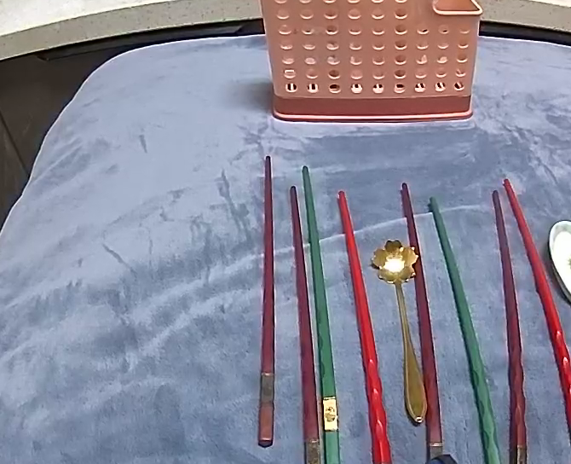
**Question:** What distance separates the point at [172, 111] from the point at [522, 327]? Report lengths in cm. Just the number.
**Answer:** 36.6

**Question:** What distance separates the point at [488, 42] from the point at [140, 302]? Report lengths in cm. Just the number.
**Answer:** 52.7

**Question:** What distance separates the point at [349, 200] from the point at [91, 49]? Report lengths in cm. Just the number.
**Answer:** 46.7

